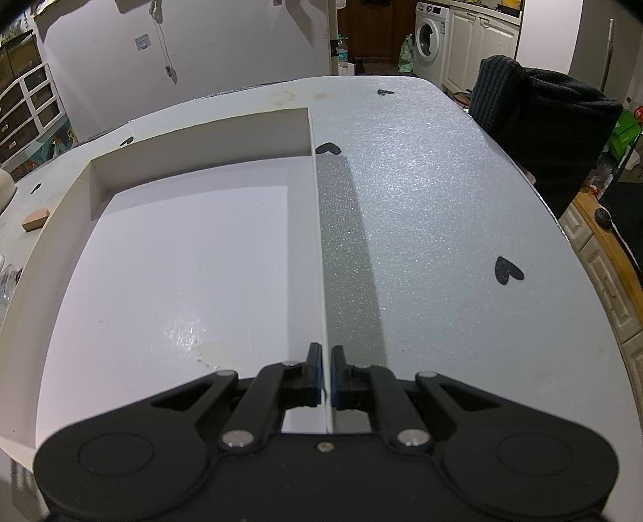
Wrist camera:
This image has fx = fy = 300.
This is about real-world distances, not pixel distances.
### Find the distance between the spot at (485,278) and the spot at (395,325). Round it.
8 centimetres

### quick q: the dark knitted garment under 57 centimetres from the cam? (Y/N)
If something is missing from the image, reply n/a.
Y

